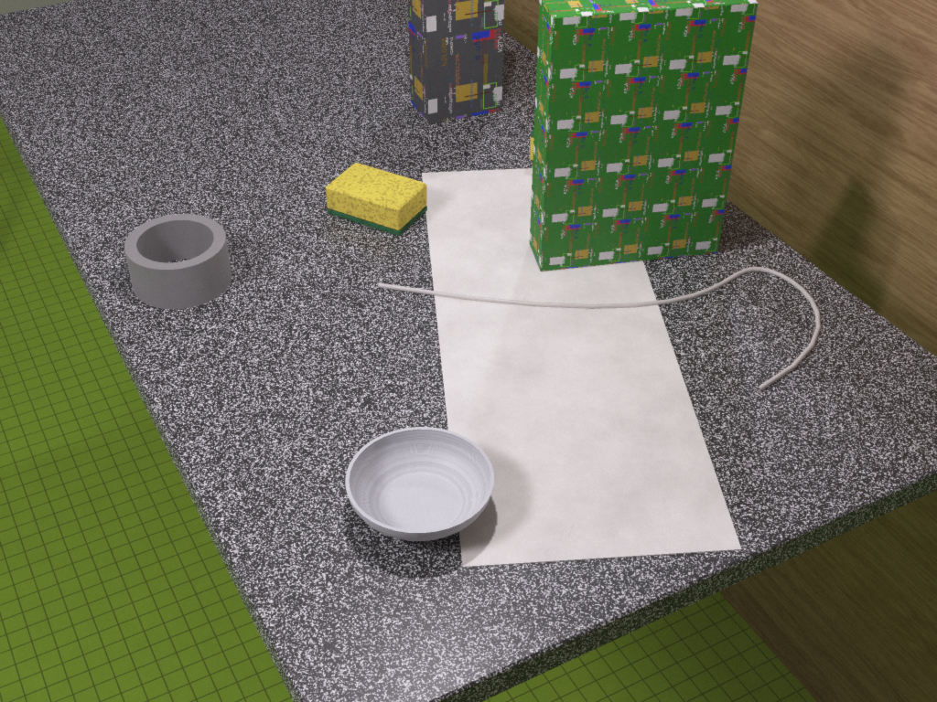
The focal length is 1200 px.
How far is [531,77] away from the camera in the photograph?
62.38 inches

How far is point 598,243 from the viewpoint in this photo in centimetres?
123.1

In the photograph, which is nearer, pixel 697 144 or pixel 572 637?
pixel 572 637

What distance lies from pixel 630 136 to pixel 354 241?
1.044ft

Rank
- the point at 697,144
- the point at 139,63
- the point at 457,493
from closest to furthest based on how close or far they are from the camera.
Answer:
the point at 457,493 < the point at 697,144 < the point at 139,63

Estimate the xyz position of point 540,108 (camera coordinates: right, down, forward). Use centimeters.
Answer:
(6.9, -23.3, 115.5)

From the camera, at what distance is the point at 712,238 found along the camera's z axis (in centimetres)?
125.3

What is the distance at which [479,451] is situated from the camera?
3.240 feet

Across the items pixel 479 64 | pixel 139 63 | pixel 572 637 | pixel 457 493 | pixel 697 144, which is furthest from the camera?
pixel 139 63

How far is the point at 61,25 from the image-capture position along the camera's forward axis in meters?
1.706

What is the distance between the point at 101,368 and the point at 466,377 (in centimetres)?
151.4

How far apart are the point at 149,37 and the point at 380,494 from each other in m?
0.958

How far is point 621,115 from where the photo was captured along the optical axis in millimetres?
1141

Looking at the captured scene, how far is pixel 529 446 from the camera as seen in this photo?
1.039 metres

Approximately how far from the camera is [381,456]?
1.003 metres

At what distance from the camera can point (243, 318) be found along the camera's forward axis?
1180 millimetres

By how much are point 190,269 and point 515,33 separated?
3.401 ft

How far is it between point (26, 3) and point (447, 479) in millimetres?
3174

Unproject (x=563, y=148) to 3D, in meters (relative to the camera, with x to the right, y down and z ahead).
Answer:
(0.091, -0.194, 1.152)

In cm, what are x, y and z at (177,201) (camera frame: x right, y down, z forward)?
(-32.5, -16.7, 134.5)

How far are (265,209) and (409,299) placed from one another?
0.767ft

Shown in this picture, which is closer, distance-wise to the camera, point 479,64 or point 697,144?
point 697,144

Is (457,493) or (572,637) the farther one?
(457,493)
